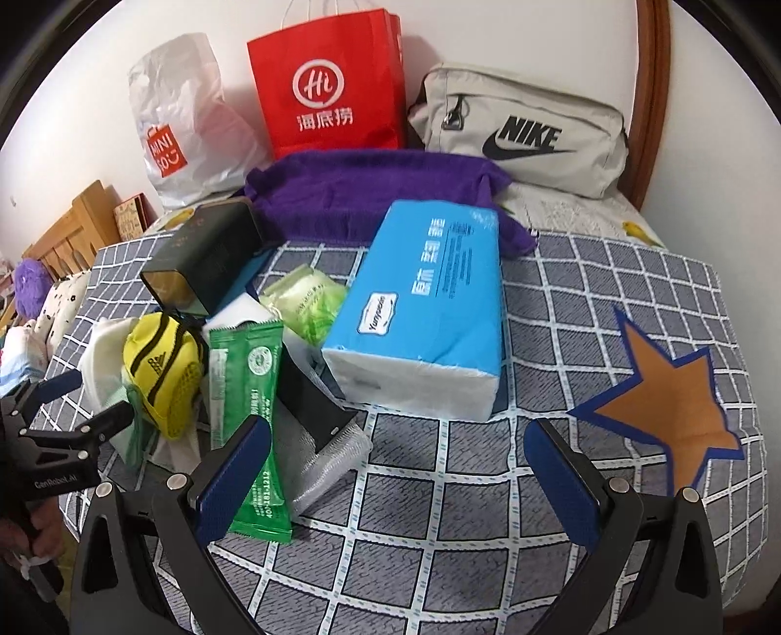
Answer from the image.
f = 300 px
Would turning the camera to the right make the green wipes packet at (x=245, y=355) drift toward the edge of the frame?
yes

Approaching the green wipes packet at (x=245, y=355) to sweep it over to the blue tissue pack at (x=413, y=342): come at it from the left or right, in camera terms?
left

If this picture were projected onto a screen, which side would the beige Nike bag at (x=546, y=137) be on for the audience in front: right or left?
right

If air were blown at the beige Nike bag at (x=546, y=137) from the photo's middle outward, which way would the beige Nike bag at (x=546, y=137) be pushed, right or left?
right

